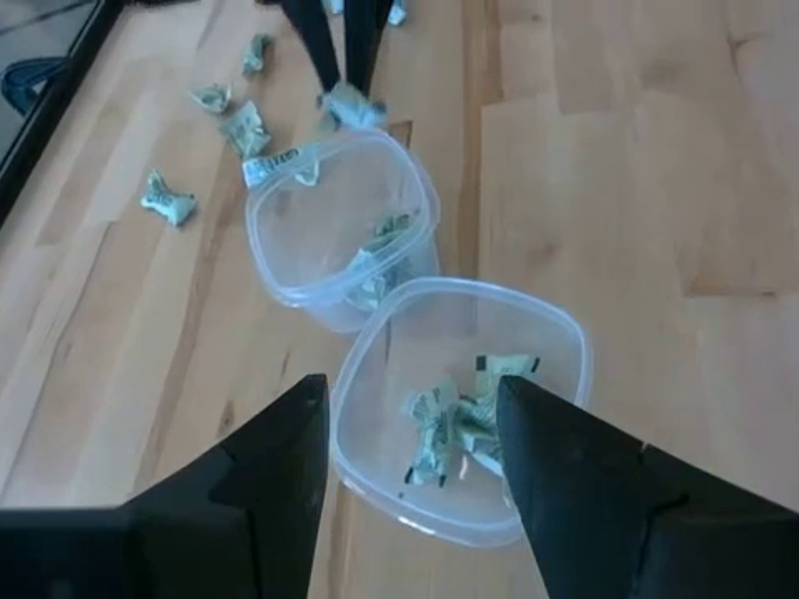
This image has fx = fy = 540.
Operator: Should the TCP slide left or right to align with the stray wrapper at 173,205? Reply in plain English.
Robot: The answer is left.
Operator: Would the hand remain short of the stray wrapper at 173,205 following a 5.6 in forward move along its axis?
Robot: Yes.
